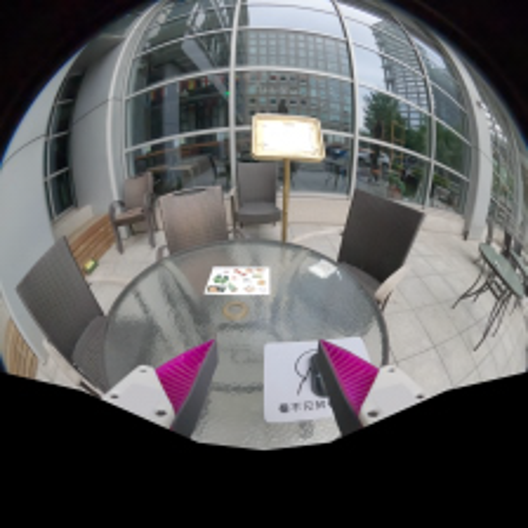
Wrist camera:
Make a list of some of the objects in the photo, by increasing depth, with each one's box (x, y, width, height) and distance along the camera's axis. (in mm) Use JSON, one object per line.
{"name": "white sign board", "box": [264, 337, 108, 85], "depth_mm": 376}
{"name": "gold ring", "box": [222, 302, 28, 19], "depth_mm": 599}
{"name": "gold sign stand", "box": [252, 113, 73, 130], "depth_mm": 1049}
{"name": "white sign board", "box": [259, 120, 59, 36], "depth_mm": 1057}
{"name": "brown wicker chair", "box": [337, 189, 87, 120], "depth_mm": 1140}
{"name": "brown wicker chair", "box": [160, 186, 69, 69], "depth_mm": 1456}
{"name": "brown wicker chair", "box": [108, 172, 48, 80], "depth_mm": 2532}
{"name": "brown wicker chair", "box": [231, 163, 49, 63], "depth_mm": 2628}

